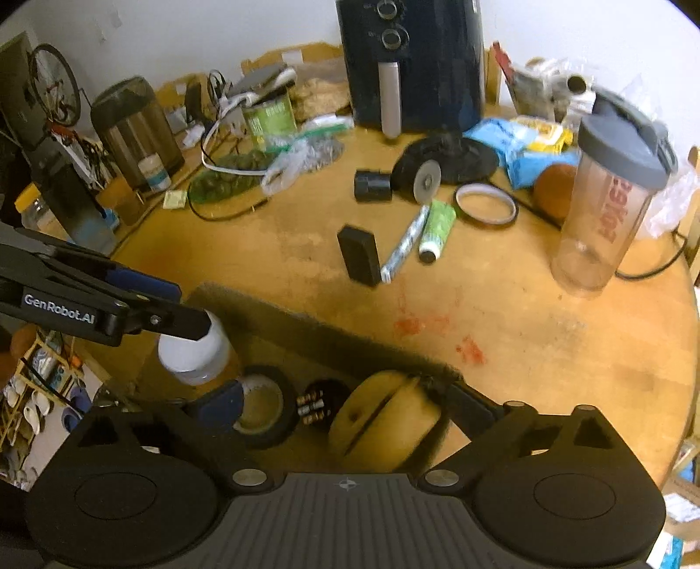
farthest of the white-capped bottle at pixel 195,355 and the black block at pixel 359,254: black block
measured depth of the tape roll at pixel 263,412 (m): 0.254
depth at the spot at pixel 631,359 (m): 0.230
the spot at pixel 248,361 depth value (m): 0.286
camera depth of the spot at pixel 358,192 (m): 0.389
depth to the spot at pixel 512,310 (m): 0.286
estimated depth of the spot at pixel 99,131 (m): 0.382
the spot at pixel 520,127 range from camera (m): 0.414
